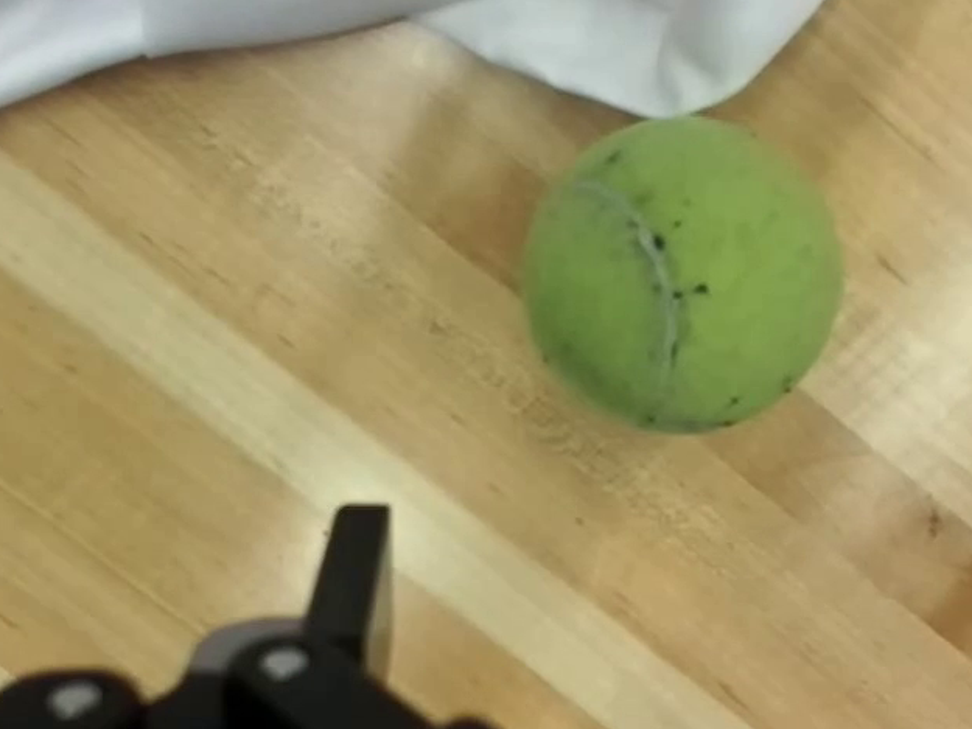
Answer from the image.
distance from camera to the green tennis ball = 20.2 centimetres
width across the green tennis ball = 6.0 centimetres
